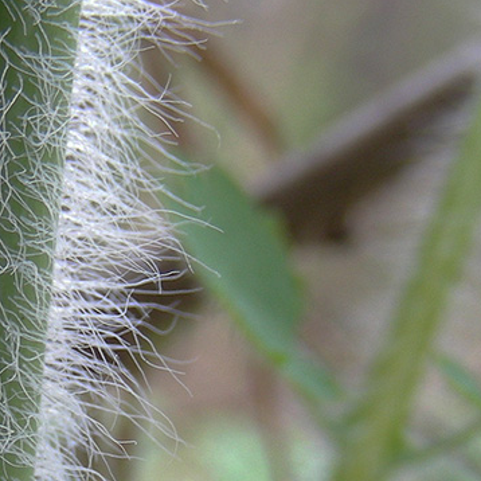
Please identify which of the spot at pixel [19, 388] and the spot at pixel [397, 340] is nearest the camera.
spot at pixel [19, 388]
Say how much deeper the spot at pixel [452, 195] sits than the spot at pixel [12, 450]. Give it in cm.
2.7
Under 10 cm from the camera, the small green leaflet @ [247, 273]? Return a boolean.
true
